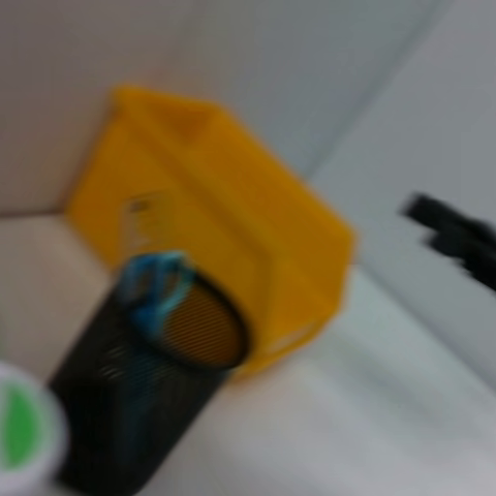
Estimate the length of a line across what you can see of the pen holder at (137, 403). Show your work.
Actual size ≈ 12.6 cm
Opposite edges: (60, 473), (211, 283)
Size in the image = √((211 − 60)² + (473 − 283)²) = 243 px
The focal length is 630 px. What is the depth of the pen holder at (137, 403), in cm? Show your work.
Distance from the camera = focal length × actual size / size in the image = 630 × 12.6 / 243 = 32.7 cm
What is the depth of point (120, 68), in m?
0.46
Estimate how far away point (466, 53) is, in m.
0.76
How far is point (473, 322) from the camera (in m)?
0.79
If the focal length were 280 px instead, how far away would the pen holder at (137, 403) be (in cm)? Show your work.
Distance from the camera = focal length × actual size / size in the image = 280 × 12.6 / 243 = 14.5 cm
